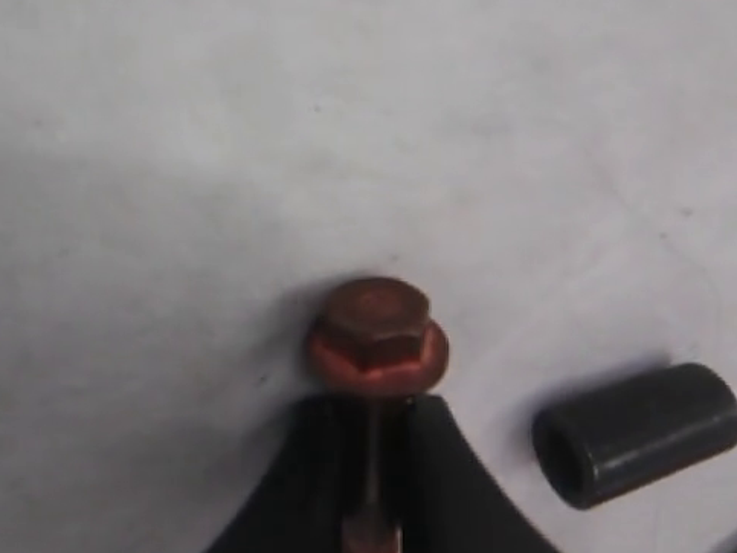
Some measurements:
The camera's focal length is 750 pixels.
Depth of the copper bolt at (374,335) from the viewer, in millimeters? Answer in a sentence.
The z-distance from the camera to the copper bolt at (374,335) is 101 millimeters.

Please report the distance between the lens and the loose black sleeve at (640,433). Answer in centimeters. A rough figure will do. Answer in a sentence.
In this image, the depth of the loose black sleeve at (640,433) is roughly 14 centimeters.

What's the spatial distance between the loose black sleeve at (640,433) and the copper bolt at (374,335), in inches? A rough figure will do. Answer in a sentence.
The copper bolt at (374,335) lies at a distance from the loose black sleeve at (640,433) of about 3 inches.

